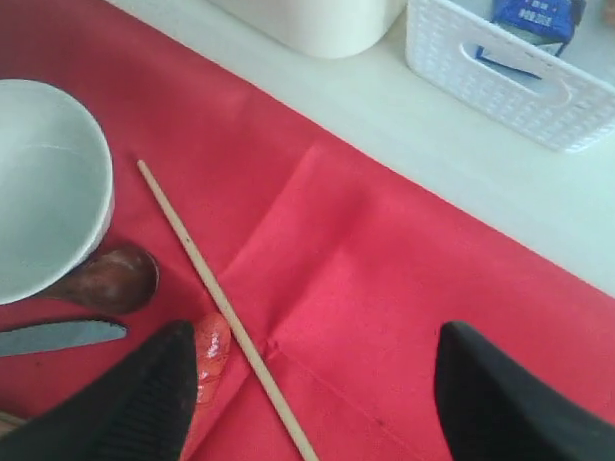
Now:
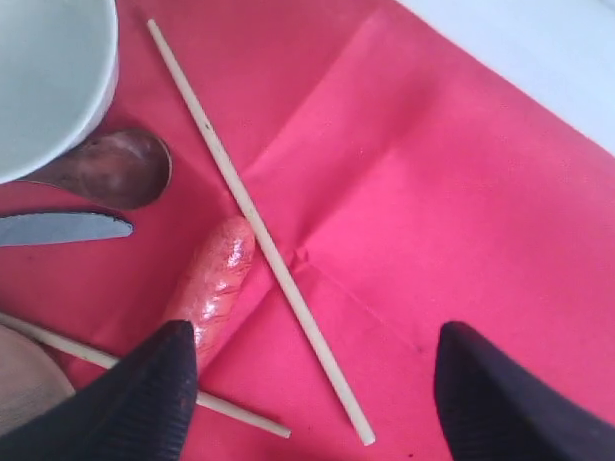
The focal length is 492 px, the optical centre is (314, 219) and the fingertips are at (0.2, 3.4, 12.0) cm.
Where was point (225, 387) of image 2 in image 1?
out of view
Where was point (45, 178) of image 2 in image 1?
[53, 293]
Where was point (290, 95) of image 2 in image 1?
[254, 211]
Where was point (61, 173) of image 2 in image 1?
[67, 288]
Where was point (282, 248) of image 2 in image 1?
[255, 339]
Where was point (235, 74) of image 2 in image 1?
[209, 197]
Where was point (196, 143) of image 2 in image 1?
[179, 254]
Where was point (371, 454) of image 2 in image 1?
out of view
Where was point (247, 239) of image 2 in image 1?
[223, 332]
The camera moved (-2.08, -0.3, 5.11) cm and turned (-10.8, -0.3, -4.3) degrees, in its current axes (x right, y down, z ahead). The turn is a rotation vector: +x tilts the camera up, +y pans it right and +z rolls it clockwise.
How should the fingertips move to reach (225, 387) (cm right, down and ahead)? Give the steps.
In image 1: out of view, so can't triangulate
Depth ≈ 24.9 cm
Right of the camera = (x − centre x) × depth / focal length = (225 − 314) × 24.9 / 492 = -4.5 cm
Down from the camera = (y − centre y) × depth / focal length = (387 − 219) × 24.9 / 492 = 8.5 cm
From the fingertips = (right, down, depth) − fingertips = (-4.5, 8.5, 24.9) − (0.2, 3.4, 12.0) = (-4.7, 5.1, 12.9) cm
Between the fingers? no
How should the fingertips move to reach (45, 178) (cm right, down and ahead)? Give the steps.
In image 1: (53, 293)
Lens distortion: small, but the parallax is too slight for a reliable depth
Depth ≈ 25.1 cm
Right of the camera = (x − centre x) × depth / focal length = (45 − 314) × 25.1 / 492 = -13.7 cm
Down from the camera = (y − centre y) × depth / focal length = (178 − 219) × 25.1 / 492 = -2.1 cm
From the fingertips = (right, down, depth) − fingertips = (-13.7, -2.1, 25.1) − (0.2, 3.4, 12.0) = (-13.9, -5.5, 13.1) cm
Between the fingers? no
